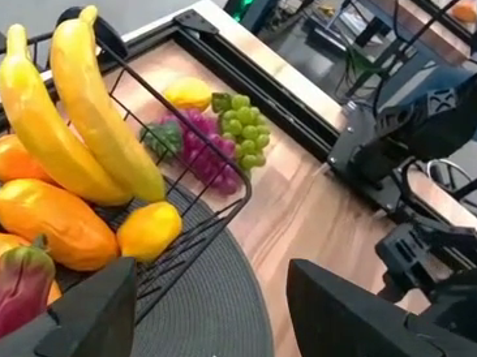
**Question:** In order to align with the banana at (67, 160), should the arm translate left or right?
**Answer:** Left!

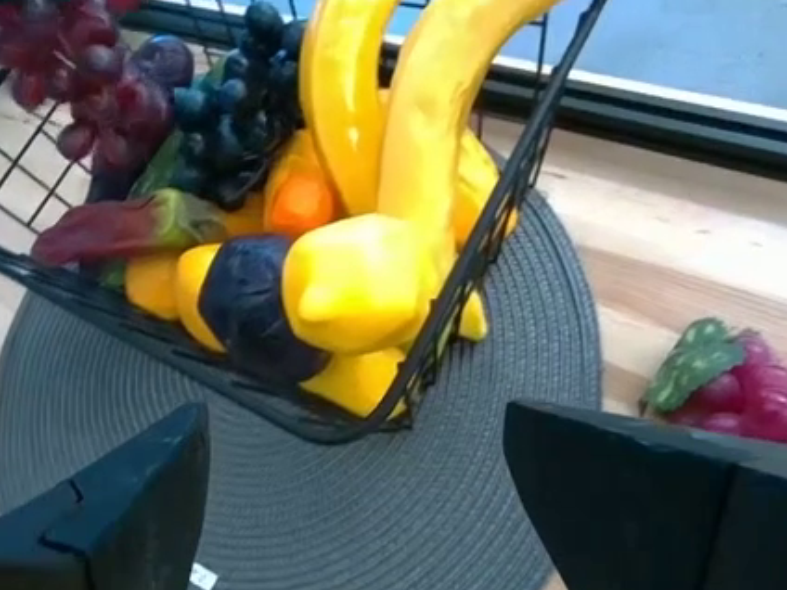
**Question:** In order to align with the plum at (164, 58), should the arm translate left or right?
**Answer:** Left!

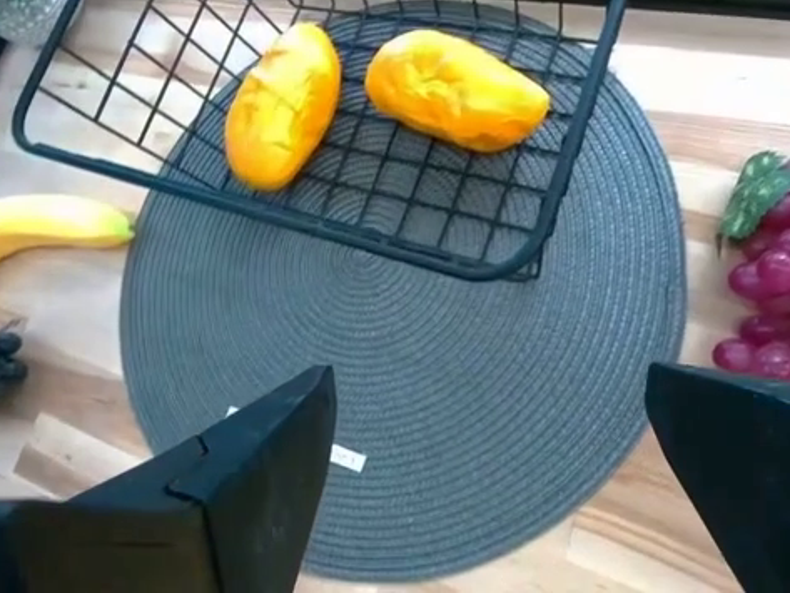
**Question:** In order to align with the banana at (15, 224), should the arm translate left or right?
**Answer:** Left!

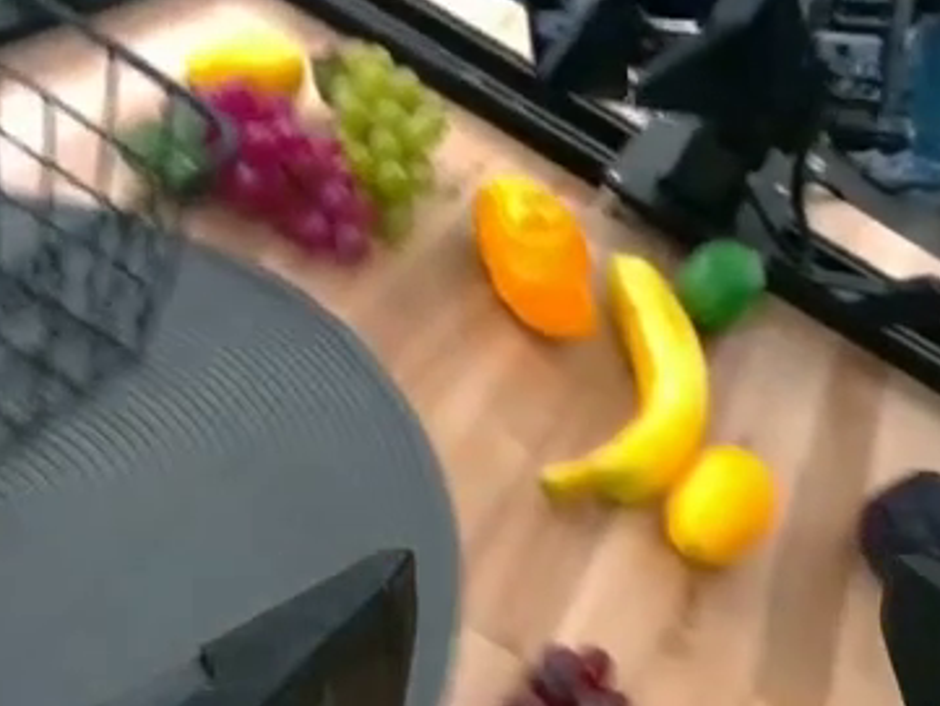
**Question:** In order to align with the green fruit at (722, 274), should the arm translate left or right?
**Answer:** Right!

